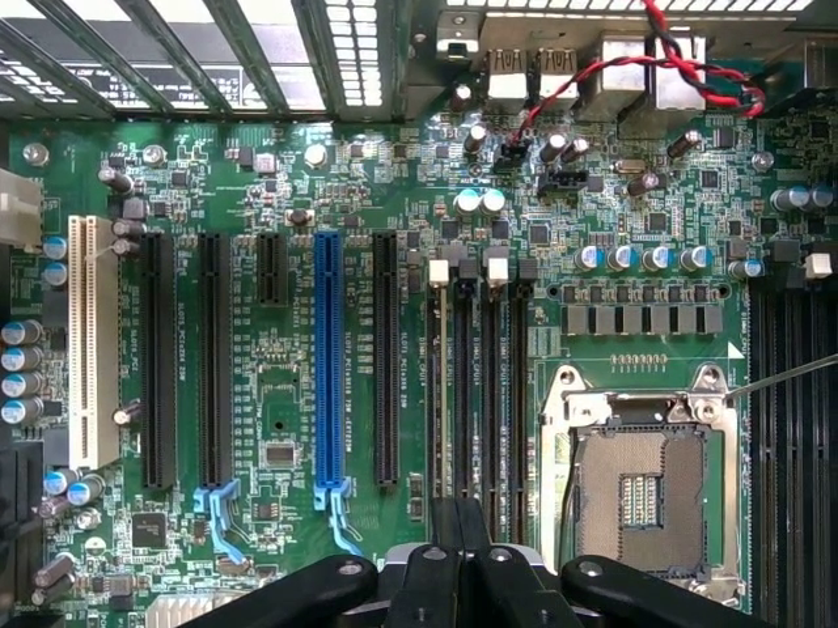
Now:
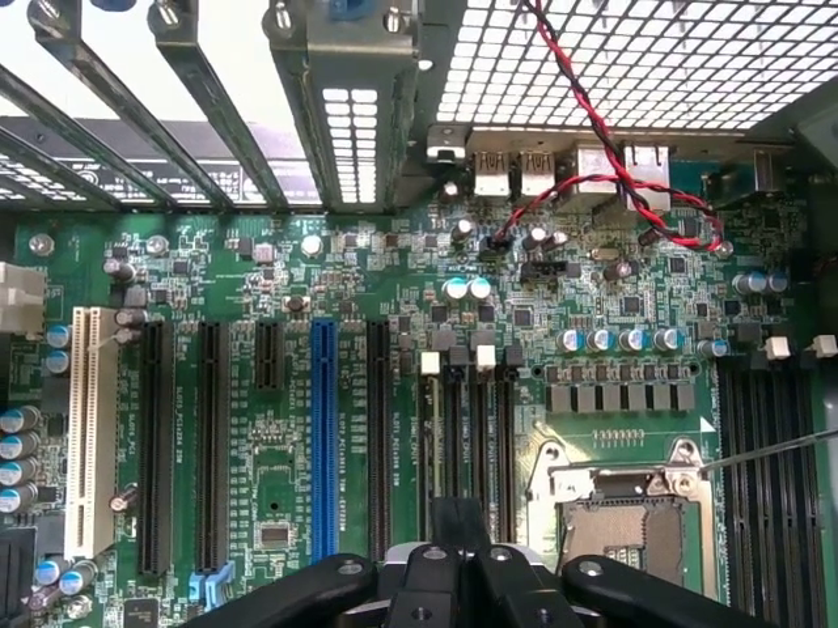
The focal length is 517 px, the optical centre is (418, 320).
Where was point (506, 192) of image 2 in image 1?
[523, 95]
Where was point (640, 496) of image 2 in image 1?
[660, 423]
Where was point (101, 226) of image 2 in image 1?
[96, 136]
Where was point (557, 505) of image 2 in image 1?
[571, 430]
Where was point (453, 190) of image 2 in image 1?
[466, 93]
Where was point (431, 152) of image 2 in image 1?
[441, 46]
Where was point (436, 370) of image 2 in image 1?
[445, 280]
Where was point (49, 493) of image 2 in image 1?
[54, 408]
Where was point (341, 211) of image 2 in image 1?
[346, 118]
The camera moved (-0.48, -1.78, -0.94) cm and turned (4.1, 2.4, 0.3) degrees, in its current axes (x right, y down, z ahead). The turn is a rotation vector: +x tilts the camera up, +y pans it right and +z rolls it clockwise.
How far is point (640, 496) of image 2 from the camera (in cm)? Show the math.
In image 1: (660, 423)
Lens distortion: small
With the camera's turn undone = (660, 423) rotated by (-4.1, -2.4, -0.3) degrees = (638, 459)
Disparity in y = 459 - 496 = -37 px
Pixels from centre = 459 - 320 = 139 px
Depth = (focal length * move down - pixels from centre * move ahead) / disparity = (517 * (-1.78) - 139 * (-0.94)) / (-37) = (-920.26 - (-130.66)) / (-37) = -789.6 / (-37) = 21.3 cm
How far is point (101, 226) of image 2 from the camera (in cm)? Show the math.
In image 1: (96, 136)
Lens distortion: small
With the camera's turn undone = (96, 136) rotated by (-4.1, -2.4, -0.3) degrees = (72, 174)
Disparity in y = 174 - 226 = -52 px
Pixels from centre = 174 - 320 = -146 px
Depth = (focal length * move down - pixels from centre * move ahead) / disparity = (517 * (-1.78) - (-146) * (-0.94)) / (-52) = (-920.26 - 137.24) / (-52) = -1057.5 / (-52) = 20.3 cm
